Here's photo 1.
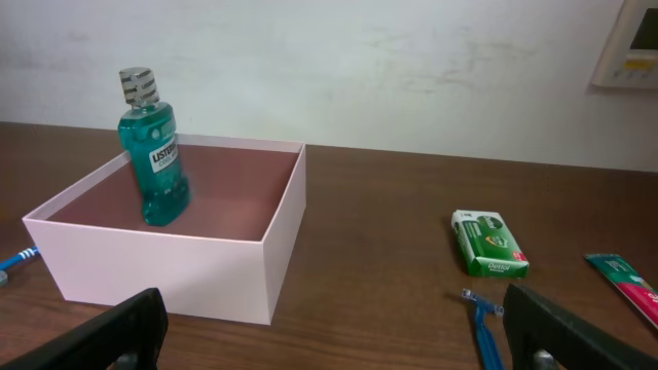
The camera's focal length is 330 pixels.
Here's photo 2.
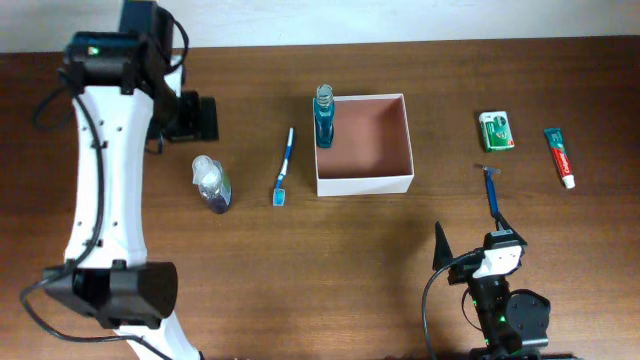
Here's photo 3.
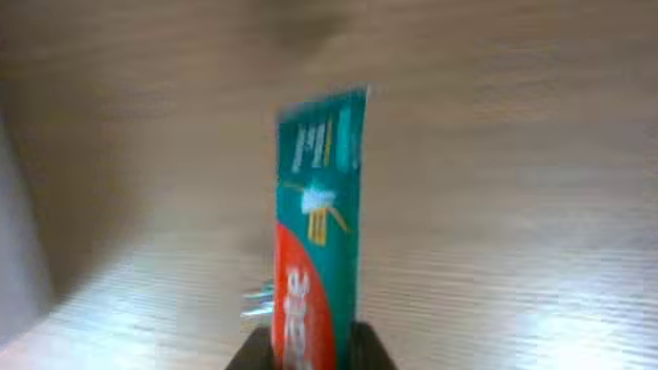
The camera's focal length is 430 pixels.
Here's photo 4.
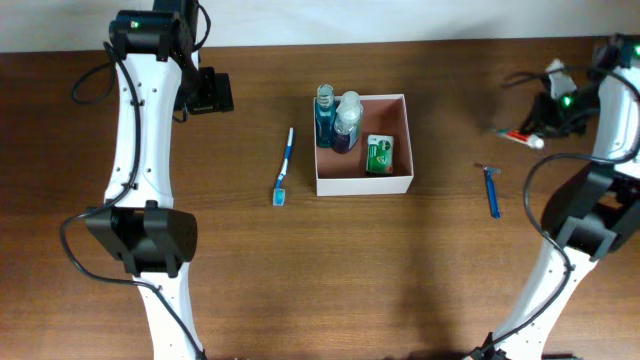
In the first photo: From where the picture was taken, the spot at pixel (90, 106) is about 66.9 centimeters away.
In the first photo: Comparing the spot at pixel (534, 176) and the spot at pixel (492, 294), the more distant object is the spot at pixel (534, 176).
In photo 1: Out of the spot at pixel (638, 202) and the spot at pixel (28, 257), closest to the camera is the spot at pixel (28, 257).
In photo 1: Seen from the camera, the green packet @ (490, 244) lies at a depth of 35.0 centimeters.
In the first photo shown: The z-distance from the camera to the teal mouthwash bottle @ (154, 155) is 35.3 centimeters.
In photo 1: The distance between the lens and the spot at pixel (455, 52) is 52.7 centimeters.
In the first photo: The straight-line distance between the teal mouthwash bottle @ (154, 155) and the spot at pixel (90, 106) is 45.0 centimeters.
